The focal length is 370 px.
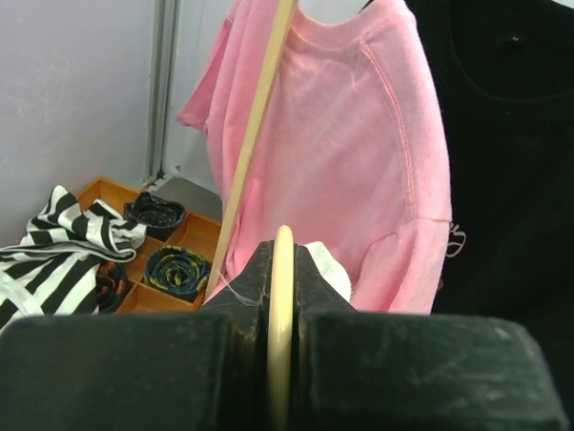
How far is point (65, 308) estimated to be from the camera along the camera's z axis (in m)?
0.42

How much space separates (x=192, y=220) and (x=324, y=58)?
41.5cm

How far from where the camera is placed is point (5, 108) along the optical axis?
425 mm

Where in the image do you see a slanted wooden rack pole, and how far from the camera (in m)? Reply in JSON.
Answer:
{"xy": [256, 125], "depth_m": 0.353}

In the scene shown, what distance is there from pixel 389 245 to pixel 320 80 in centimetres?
16.2

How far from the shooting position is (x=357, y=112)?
25.9cm

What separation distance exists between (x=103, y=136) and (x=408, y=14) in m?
0.54

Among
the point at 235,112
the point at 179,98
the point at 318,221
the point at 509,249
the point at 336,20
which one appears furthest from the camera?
the point at 179,98

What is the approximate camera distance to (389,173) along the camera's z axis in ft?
0.71

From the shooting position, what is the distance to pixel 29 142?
1.562 feet

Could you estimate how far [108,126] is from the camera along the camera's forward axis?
604 millimetres

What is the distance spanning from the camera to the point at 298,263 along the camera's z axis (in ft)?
0.40

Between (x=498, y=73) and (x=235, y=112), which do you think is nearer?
(x=498, y=73)

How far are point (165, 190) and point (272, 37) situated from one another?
0.51 metres

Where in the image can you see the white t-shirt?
(330, 267)

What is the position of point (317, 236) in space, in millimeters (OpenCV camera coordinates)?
(26, 18, 324)

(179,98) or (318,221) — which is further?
(179,98)

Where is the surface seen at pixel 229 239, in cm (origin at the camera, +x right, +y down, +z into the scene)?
(-7.1, 3.0, 45.9)

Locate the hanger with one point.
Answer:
[282, 297]

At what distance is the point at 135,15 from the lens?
0.55m
